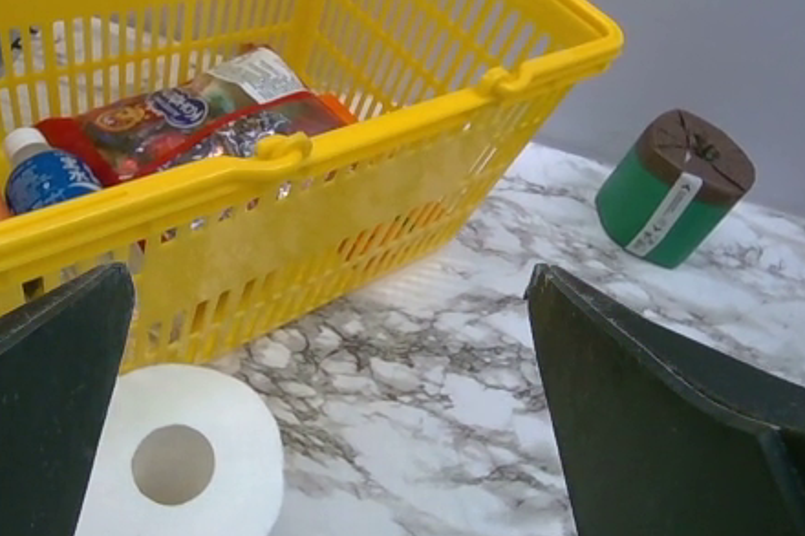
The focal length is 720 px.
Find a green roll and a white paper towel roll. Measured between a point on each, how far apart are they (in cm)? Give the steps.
Green roll: pixel (685, 176), depth ≈ 63.8 cm
White paper towel roll: pixel (156, 460), depth ≈ 34.4 cm
Difference in the image plane ≈ 41.6 cm
Depth difference = 63.8 - 34.4 = 29.4 cm
Distance = √(difference in the image plane² + depth difference²) = √(41.6² + 29.4²) = 50.9 cm
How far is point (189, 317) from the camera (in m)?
0.41
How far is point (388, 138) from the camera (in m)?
0.36
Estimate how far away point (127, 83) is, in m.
0.63
